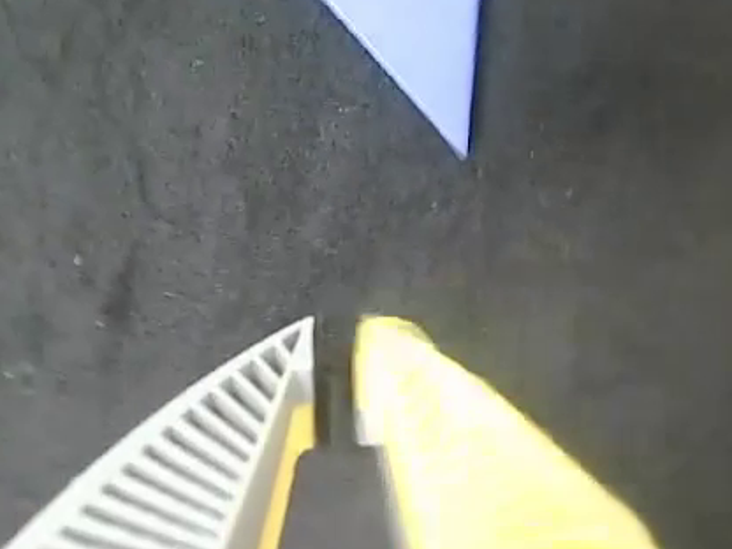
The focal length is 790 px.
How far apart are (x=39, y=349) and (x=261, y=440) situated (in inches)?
5.93

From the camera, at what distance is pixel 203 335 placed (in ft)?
0.743

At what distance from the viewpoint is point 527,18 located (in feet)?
0.647

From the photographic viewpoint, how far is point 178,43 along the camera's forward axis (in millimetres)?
203

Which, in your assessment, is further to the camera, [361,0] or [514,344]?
[514,344]

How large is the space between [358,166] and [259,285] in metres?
0.044

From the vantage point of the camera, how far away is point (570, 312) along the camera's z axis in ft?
0.719

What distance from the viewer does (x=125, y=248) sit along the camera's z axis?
220 millimetres

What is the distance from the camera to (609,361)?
22.3cm

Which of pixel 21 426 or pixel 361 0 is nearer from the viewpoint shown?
pixel 361 0

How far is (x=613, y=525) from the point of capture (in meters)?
0.087

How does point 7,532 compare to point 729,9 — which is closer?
point 729,9

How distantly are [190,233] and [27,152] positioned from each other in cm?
4.8

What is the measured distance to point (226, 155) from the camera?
8.32 inches

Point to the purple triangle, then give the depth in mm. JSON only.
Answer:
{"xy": [412, 23], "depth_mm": 198}

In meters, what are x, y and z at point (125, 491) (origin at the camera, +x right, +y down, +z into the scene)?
(-0.027, 0.024, 0.092)

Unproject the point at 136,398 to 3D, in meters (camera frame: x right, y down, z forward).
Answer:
(-0.066, 0.036, 0.233)
